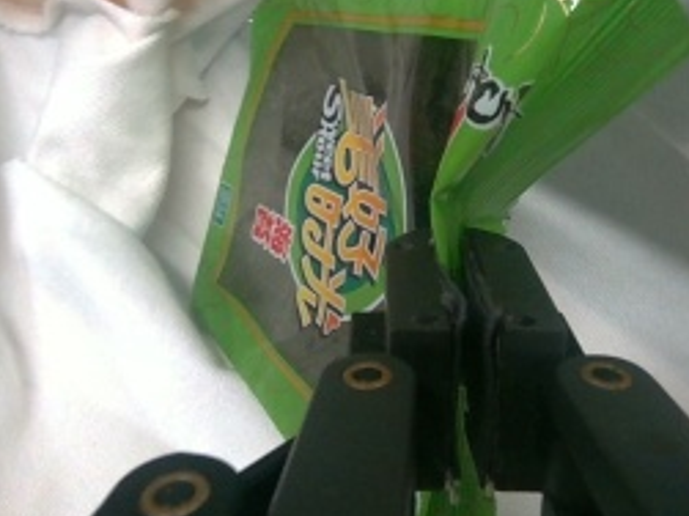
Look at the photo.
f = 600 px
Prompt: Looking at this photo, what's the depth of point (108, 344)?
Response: 17.9 centimeters.

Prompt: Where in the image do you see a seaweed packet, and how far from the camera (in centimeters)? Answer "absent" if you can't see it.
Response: (349, 207), 12.4 centimeters

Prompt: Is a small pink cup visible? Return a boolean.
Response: False

